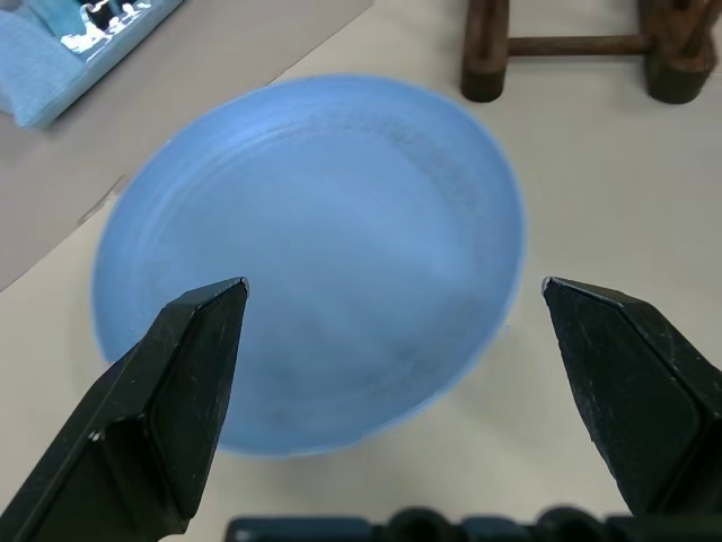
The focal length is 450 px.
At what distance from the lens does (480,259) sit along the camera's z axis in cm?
20.0

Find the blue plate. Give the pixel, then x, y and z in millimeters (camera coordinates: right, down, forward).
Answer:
(315, 225), at (-25, -25, 235)

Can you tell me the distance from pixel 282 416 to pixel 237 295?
0.331ft

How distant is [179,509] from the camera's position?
6.9cm

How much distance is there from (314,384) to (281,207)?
102mm

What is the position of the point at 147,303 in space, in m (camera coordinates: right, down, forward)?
(-0.109, 0.015, 0.224)

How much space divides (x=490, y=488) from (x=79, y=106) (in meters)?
0.384

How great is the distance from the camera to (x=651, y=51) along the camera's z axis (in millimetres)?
237

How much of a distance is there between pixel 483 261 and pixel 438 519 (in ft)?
0.514

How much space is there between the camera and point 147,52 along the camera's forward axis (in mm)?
353

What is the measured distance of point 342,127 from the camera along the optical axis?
0.827ft

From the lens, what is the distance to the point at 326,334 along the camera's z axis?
202mm

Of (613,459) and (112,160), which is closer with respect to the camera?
(613,459)

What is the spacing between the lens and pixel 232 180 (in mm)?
255

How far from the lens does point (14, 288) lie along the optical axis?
267 millimetres

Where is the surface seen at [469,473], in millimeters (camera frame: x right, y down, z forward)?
(40, 74, 163)

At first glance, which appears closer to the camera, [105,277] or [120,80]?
[105,277]

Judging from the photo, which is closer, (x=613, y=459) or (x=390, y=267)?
(x=613, y=459)
